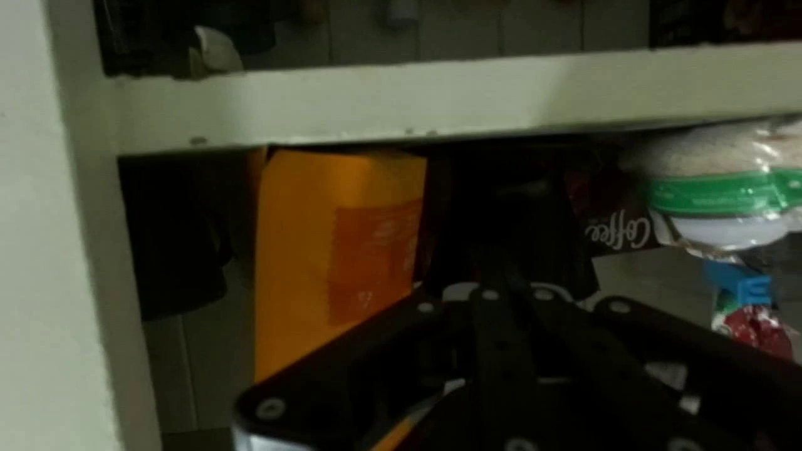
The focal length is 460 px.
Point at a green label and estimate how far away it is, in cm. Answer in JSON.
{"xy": [744, 193], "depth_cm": 20.3}
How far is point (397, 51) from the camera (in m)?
0.440
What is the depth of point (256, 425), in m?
0.080
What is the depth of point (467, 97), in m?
0.142
